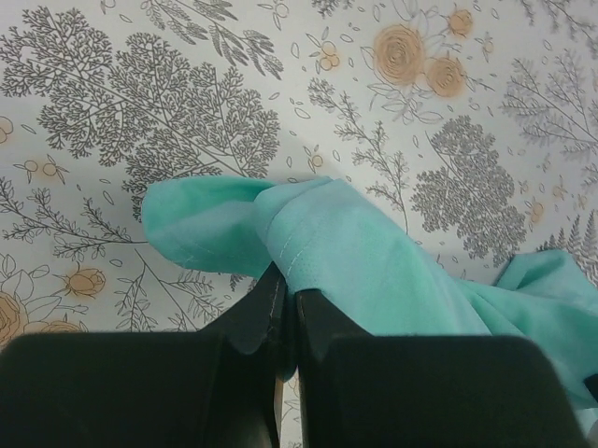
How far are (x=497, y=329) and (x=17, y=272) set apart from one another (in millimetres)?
311

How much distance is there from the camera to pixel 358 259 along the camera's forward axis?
14.9 centimetres

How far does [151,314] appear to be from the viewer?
229 millimetres

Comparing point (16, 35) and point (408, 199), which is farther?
point (408, 199)

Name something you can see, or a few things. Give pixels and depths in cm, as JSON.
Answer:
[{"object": "cloth", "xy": [364, 257], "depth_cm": 15.4}]

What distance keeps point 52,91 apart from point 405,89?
0.217 metres

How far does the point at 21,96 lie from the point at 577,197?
41.5 centimetres

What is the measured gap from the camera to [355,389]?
3.0cm

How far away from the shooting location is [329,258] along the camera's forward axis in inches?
5.19

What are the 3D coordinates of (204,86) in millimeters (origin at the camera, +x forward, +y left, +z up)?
(217, 52, 84)

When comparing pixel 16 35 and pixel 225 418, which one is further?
pixel 16 35

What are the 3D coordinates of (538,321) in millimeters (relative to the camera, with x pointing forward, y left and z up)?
(270, -184, -70)

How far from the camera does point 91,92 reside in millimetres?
201

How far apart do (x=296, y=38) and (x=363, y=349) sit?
9.23 inches

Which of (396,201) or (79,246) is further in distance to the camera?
(396,201)

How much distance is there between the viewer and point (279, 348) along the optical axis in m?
0.084

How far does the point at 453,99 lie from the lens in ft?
0.874

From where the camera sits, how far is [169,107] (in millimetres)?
213
